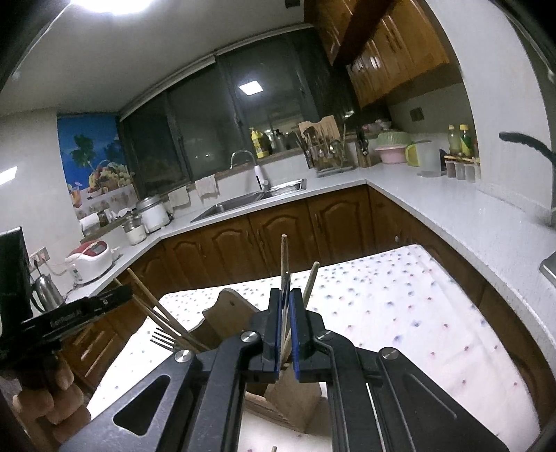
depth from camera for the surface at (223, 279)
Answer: 1453 mm
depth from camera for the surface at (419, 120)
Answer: 1077 mm
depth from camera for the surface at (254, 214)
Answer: 1249 mm
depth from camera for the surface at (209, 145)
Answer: 1805 mm
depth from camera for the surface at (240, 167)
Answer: 1676 mm
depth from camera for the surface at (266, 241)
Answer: 1303 mm
